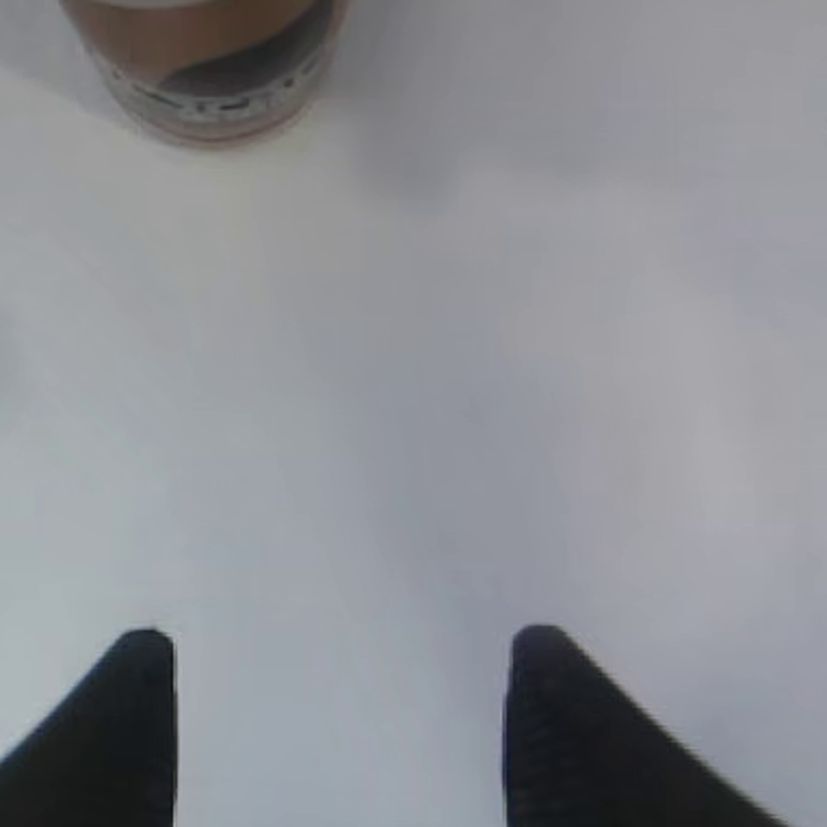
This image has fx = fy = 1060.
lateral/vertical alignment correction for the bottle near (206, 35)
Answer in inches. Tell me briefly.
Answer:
0.9 inches to the left and 2.7 inches up to line up with the bottle near (206, 35).
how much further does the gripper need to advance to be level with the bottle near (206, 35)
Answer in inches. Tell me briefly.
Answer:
Approximately 3.8 inches.
